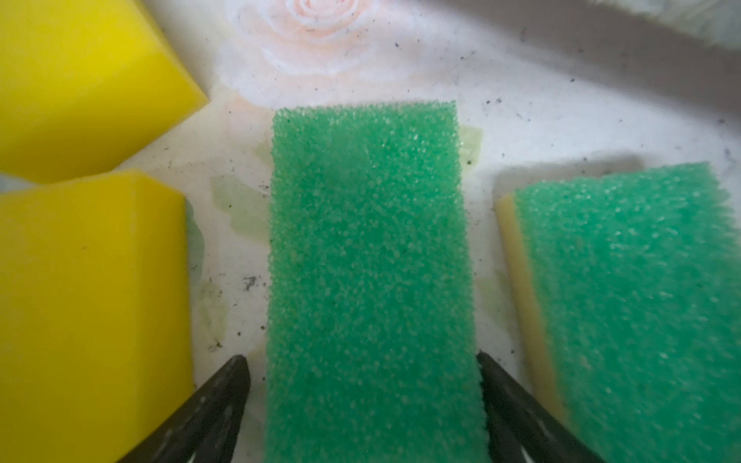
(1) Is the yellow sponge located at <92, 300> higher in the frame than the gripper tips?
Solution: yes
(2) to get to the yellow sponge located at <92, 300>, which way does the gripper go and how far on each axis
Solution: 8.1 cm to the left / 3.2 cm up / 0.1 cm forward
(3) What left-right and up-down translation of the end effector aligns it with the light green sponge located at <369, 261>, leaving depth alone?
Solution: 0.3 cm to the right / 4.0 cm up
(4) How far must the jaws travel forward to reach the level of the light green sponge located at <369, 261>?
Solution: 0.8 cm
